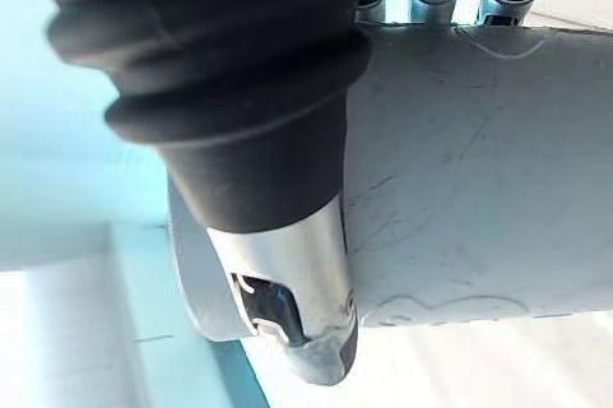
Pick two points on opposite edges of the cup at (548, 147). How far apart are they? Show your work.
Real span ≈ 7.3 cm
Opposite edges: (548, 28), (548, 315)
Apparent span = 315 - 28 = 287 px
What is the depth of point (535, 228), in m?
0.089
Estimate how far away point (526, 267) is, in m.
0.090
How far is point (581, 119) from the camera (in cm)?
8.8
